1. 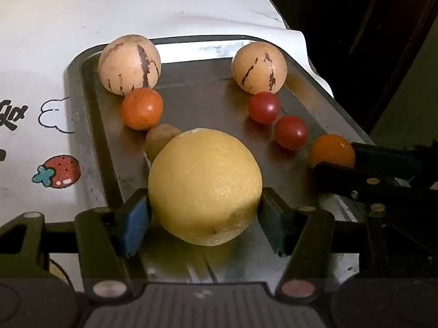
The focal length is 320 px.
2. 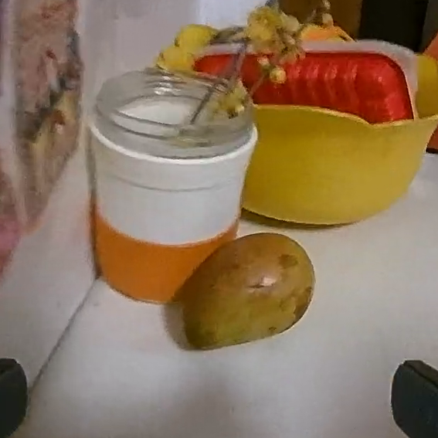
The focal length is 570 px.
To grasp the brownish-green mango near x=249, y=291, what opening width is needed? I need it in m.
0.050 meters.
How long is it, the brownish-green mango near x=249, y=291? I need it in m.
0.070 meters.
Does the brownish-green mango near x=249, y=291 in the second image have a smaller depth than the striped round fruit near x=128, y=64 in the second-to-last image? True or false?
False.
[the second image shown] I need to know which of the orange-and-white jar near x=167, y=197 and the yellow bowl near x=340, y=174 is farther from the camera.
The yellow bowl.
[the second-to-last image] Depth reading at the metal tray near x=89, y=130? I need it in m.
0.199 meters.
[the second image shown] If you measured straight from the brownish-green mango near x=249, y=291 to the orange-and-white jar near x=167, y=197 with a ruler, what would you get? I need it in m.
0.058 meters.
